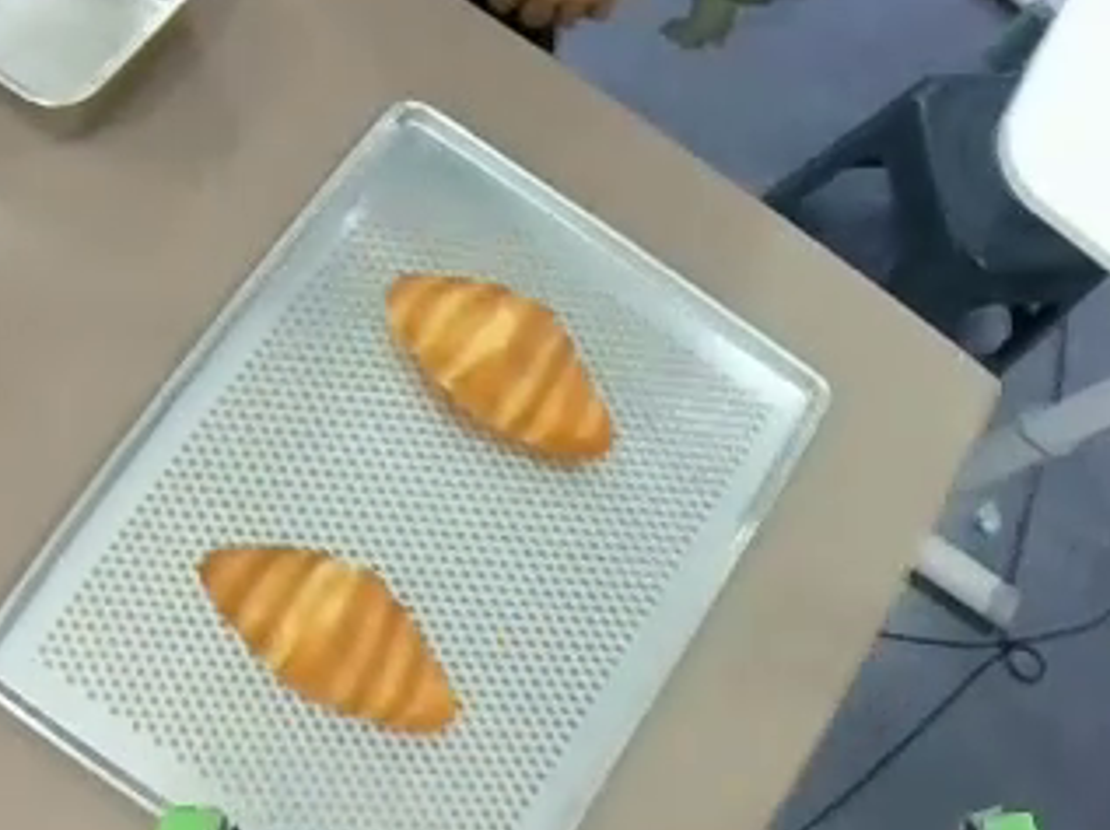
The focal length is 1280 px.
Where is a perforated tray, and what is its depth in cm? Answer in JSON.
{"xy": [649, 348], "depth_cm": 72.9}
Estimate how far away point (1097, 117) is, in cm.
86.8
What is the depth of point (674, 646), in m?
0.685
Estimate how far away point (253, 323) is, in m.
0.672
